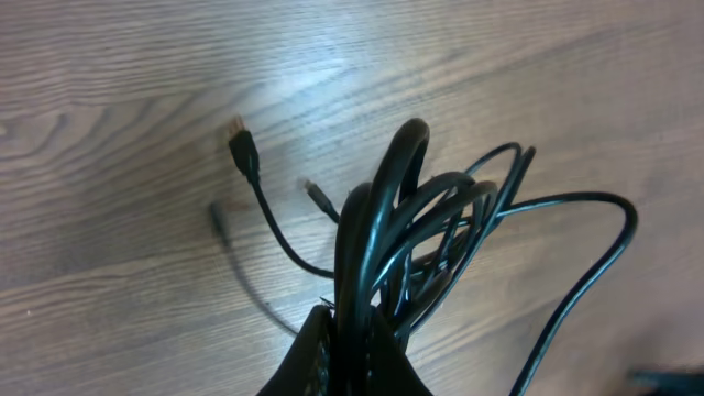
| depth at the surface at (254, 189) | 0.310m |
| depth at the surface at (503, 326) | 0.410m |
| depth at the surface at (253, 149) | 0.302m |
| depth at the surface at (607, 198) | 0.408m |
| depth at the surface at (18, 311) | 0.284m |
| depth at the surface at (95, 17) | 0.257m |
| the surface at (634, 155) distance from viewpoint | 0.405m |
| the surface at (95, 17) to the surface at (254, 189) straight line | 0.169m |
